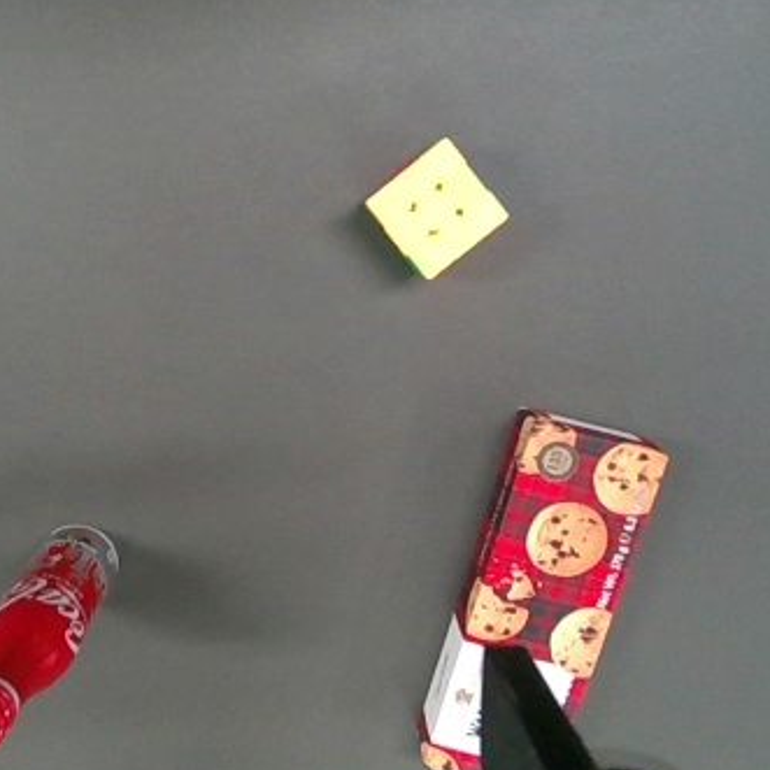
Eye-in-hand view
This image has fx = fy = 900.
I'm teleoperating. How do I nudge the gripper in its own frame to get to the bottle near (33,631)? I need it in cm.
11.5 cm to the left; 13.5 cm down; 30.7 cm forward
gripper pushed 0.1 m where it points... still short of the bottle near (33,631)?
Yes
